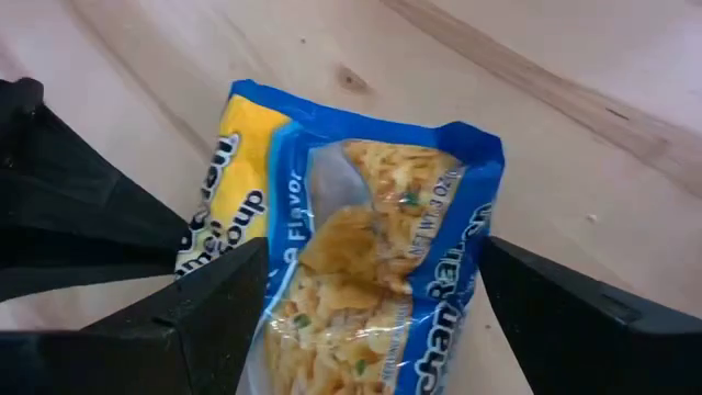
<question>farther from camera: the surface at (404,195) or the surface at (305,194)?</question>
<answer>the surface at (305,194)</answer>
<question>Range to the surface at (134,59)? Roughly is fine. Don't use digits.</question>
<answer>two hundred ten millimetres</answer>
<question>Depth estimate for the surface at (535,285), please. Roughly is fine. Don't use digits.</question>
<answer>eighty millimetres</answer>
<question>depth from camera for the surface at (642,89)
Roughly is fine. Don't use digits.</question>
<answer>one hundred twenty-two millimetres</answer>
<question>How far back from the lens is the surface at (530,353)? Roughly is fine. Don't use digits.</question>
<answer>eighty-three millimetres</answer>
